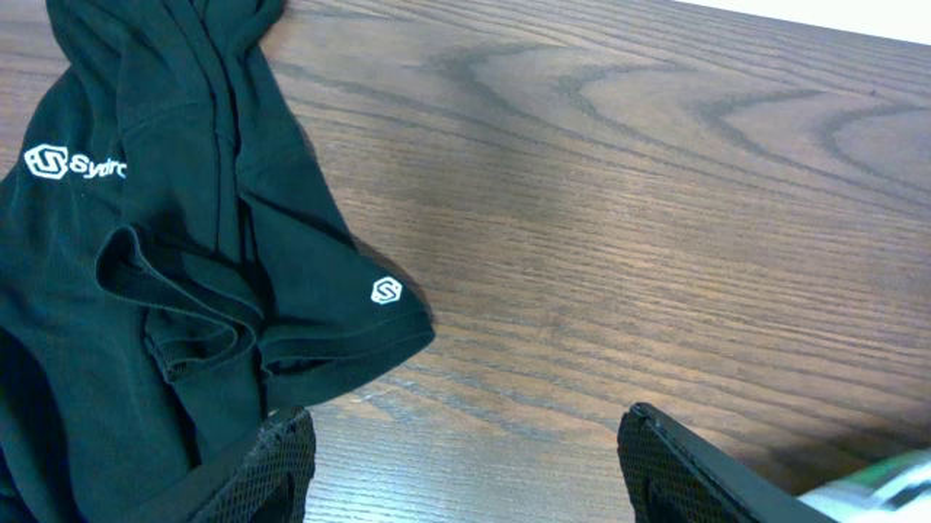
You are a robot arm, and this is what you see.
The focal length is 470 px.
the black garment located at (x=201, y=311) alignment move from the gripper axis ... Left 14 centimeters, down 6 centimeters
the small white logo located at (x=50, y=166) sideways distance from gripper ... Left 26 centimeters
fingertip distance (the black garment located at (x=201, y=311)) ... 21 centimeters
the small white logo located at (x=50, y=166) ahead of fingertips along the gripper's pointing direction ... 22 centimeters
